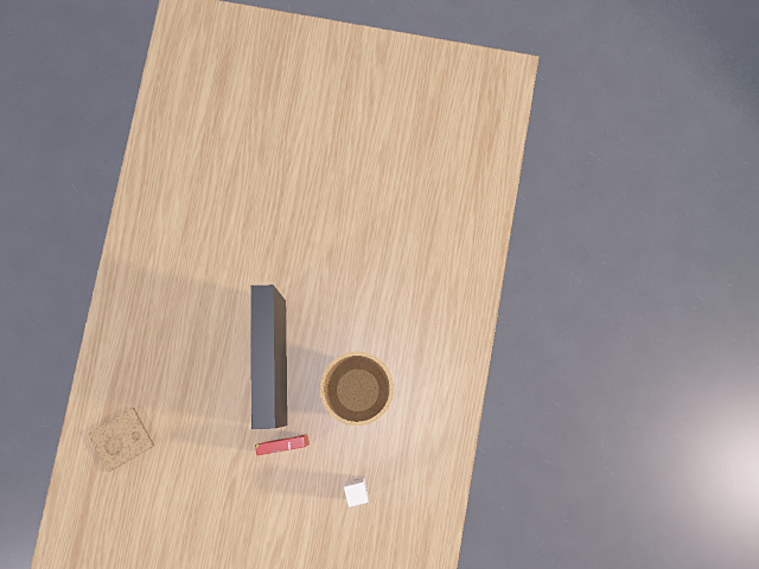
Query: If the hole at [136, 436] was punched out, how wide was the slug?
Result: approximately 1.2 cm
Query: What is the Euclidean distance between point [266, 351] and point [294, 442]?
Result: approximately 13.5 cm
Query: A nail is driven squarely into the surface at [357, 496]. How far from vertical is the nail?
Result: approximately 0 deg
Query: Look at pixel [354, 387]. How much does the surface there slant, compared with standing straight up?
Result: approximately 90 deg
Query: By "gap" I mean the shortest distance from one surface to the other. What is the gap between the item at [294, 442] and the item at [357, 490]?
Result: approximately 6.8 cm
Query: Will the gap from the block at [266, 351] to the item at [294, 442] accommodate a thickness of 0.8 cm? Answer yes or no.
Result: yes
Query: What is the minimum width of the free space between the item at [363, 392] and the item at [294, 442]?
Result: approximately 4.5 cm
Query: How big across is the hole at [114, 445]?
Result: approximately 2.5 cm
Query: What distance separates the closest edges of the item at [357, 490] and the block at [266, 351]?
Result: approximately 10.7 cm
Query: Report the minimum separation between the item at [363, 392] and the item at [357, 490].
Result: approximately 7.0 cm
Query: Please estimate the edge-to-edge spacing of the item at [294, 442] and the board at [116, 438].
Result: approximately 14.4 cm
